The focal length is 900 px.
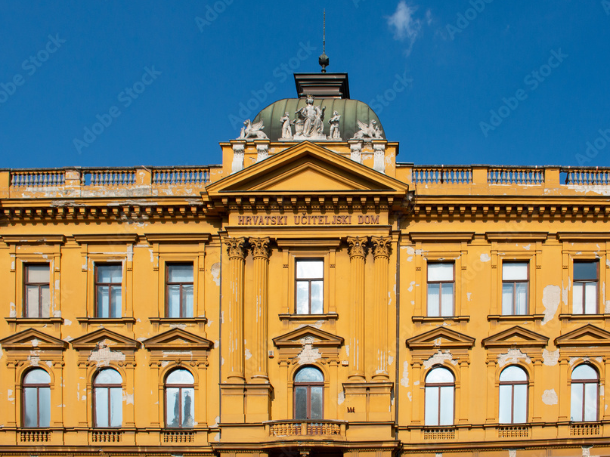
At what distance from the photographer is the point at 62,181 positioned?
3341 cm

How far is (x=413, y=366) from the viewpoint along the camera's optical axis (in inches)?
1234

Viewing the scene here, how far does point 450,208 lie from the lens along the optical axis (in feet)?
105

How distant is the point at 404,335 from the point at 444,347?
144cm

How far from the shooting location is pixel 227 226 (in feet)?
105

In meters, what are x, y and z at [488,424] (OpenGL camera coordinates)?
(6.29, -6.73, -30.87)

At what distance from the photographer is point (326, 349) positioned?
102 ft

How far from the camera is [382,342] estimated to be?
30982mm

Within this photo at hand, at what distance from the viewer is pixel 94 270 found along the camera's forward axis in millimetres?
32676

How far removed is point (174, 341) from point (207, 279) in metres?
2.48

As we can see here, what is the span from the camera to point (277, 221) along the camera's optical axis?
31.9m

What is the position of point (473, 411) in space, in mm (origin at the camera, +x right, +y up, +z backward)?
(5817, -6313, -31094)

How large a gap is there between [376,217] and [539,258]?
601 centimetres

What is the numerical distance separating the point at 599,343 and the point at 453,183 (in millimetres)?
7556

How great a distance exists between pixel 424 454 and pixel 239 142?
41.8 feet

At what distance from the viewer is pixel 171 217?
108 feet

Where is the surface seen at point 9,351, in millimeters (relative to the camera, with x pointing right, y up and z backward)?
(-10439, -4353, -32043)

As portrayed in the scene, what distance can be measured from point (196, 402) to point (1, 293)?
817 cm
